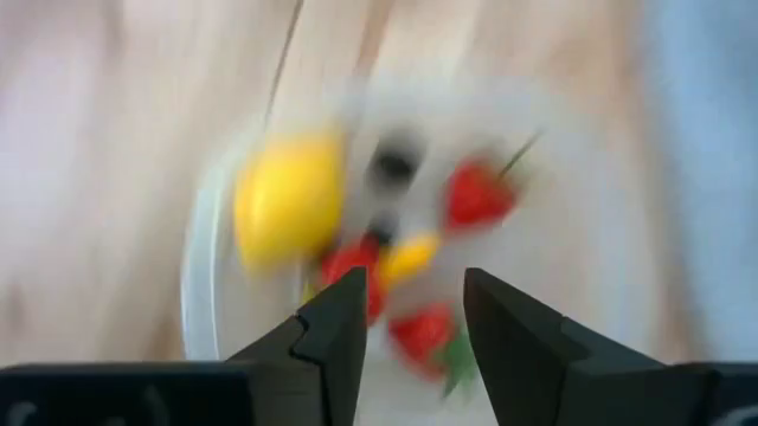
- From the camera's perspective, should a hand pushing the yellow lemon sideways away from the gripper start on its left or right side?
- Right.
- Would a sideways shift to the camera's left take the gripper toward or away from the yellow lemon?
- Toward.
